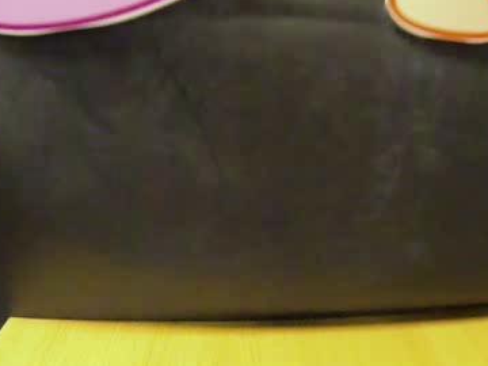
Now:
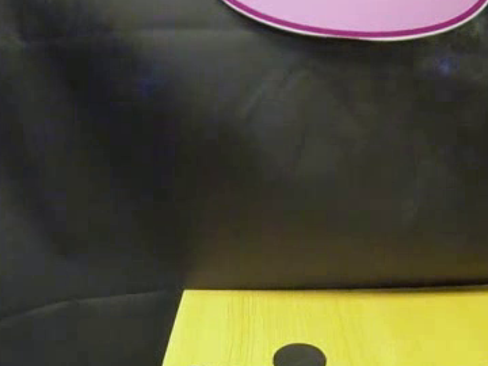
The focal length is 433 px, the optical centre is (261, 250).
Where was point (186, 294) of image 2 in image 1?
[8, 323]
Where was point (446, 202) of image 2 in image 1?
[250, 218]
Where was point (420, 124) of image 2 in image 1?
[185, 120]
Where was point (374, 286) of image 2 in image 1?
[194, 317]
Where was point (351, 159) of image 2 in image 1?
[110, 172]
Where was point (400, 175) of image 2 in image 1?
[176, 187]
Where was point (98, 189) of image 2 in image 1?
out of view
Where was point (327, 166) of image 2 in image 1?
[85, 182]
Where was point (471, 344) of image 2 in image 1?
out of view
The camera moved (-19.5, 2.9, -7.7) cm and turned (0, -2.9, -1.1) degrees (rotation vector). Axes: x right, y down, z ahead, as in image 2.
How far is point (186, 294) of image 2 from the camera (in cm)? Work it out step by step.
Same point in image 1: (8, 323)
Lens distortion: too large to triangulate
Estimated depth: about 54.5 cm
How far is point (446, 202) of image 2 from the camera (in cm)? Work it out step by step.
Same point in image 1: (250, 218)
Lens distortion: too large to triangulate
Estimated depth: about 44.7 cm
